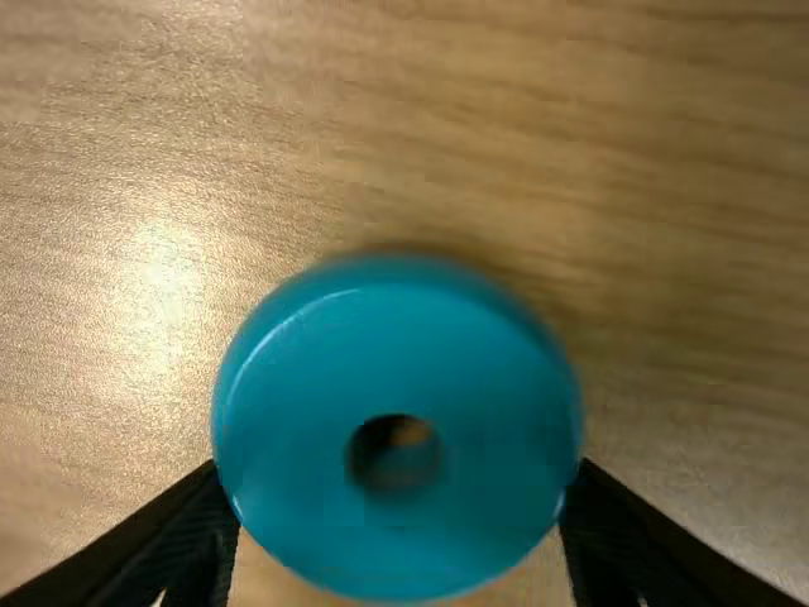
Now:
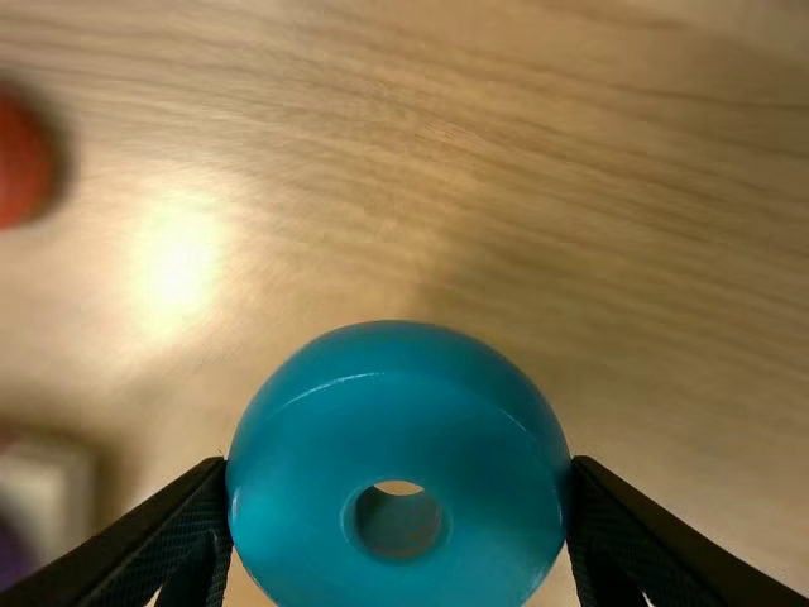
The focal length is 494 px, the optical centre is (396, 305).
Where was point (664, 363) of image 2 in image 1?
[753, 441]
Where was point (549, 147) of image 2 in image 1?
[547, 121]
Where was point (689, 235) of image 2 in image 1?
[784, 244]
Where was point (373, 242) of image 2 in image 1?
hidden
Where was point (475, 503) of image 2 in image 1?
moved
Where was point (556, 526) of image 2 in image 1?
on the gripper
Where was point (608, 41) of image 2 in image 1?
out of view
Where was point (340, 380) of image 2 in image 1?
moved
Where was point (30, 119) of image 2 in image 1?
out of view
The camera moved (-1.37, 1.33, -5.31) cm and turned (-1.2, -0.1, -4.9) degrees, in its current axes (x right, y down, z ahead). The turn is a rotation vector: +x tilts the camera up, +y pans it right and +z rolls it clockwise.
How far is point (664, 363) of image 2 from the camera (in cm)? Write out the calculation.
Same point in image 1: (753, 441)
Lens distortion: small
Corrected for the turn = (753, 441) rotated by (1.2, 0.1, 4.9) degrees = (740, 460)
Parallax in y = 460 - 363 = 97 px
Pixels from centre = 460 - 305 = 155 px
Depth = (focal length * move down - pixels from centre * move ahead) / parallax = (494 * 1.33 - 155 * (-5.31)) / 97 = (657.02 - (-823.05)) / 97 = 1480.07 / 97 = 15.3 cm
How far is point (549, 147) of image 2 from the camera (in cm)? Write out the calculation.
Same point in image 1: (547, 121)
Lens distortion: small
Corrected for the turn = (547, 121) rotated by (1.2, 0.1, 4.9) degrees = (565, 123)
Parallax in y = 123 - 147 = -24 px
Pixels from centre = 123 - 305 = -182 px
Depth = (focal length * move down - pixels from centre * move ahead) / parallax = (494 * 1.33 - (-182) * (-5.31)) / (-24) = (657.02 - 966.42) / (-24) = -309.4 / (-24) = 12.9 cm
